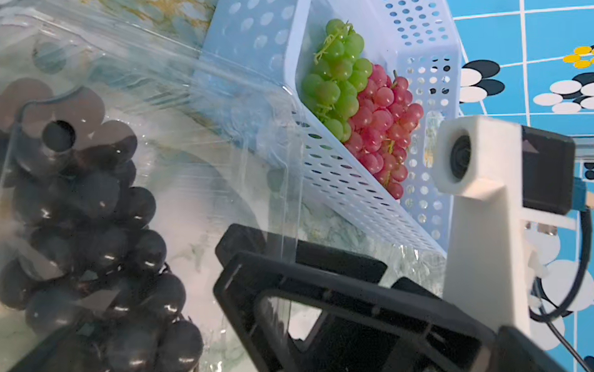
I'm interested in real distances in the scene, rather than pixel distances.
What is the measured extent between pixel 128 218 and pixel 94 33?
0.089 metres

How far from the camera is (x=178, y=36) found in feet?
0.789

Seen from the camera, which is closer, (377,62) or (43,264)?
(43,264)

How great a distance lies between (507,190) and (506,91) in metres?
0.630

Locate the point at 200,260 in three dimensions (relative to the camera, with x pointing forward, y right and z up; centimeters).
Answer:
(26.9, -6.0, -4.1)

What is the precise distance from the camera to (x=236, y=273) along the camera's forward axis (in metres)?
0.151

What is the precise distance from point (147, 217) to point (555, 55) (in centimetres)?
63.1

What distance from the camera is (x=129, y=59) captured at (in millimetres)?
213

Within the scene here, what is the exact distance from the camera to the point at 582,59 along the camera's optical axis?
23.63 inches

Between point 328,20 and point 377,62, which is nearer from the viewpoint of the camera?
point 328,20

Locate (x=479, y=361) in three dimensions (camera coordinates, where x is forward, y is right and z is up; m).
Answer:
(0.132, 0.051, -0.045)

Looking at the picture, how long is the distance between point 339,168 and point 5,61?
193 mm

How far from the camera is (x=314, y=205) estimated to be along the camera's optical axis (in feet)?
1.263

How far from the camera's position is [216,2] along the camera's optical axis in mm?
265

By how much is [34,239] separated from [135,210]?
3.8cm

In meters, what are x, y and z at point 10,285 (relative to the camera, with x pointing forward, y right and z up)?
(0.165, -0.111, -0.035)

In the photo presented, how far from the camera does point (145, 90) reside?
22.3 centimetres

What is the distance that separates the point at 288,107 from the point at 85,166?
9.6 centimetres

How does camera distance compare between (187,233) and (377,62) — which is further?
(377,62)

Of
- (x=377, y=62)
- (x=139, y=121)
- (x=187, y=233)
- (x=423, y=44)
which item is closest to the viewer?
(x=139, y=121)

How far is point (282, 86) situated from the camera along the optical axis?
196 mm

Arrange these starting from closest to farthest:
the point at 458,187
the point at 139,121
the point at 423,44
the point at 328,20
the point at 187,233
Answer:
the point at 458,187 < the point at 139,121 < the point at 187,233 < the point at 328,20 < the point at 423,44

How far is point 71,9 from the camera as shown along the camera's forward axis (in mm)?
183
